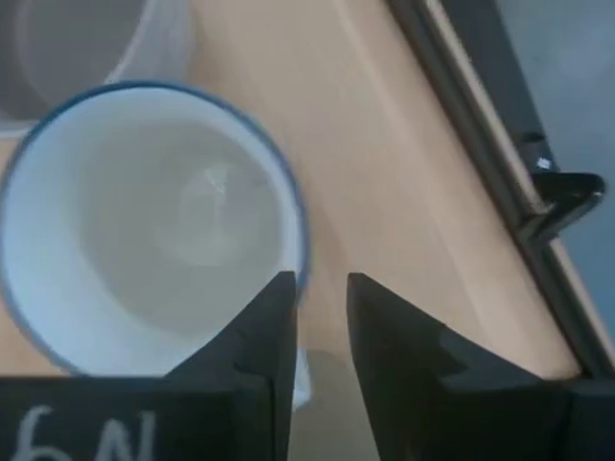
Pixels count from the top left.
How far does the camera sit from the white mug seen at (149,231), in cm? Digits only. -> 12.9
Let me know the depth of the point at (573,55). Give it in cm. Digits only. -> 117.0
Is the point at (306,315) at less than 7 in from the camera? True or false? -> false
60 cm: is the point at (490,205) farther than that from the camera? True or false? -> false
